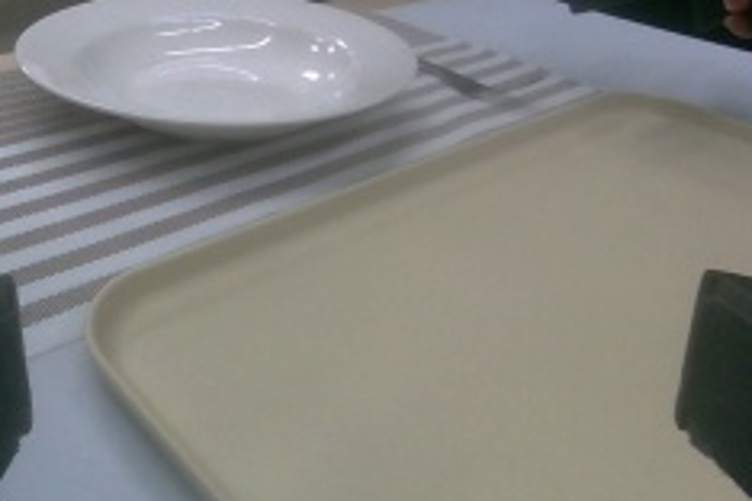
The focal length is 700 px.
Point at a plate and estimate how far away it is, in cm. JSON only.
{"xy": [204, 62], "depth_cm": 43.0}
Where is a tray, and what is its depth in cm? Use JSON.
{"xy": [393, 361], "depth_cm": 22.7}
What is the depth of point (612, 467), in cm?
19.6
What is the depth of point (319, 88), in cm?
40.6
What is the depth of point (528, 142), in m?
0.370
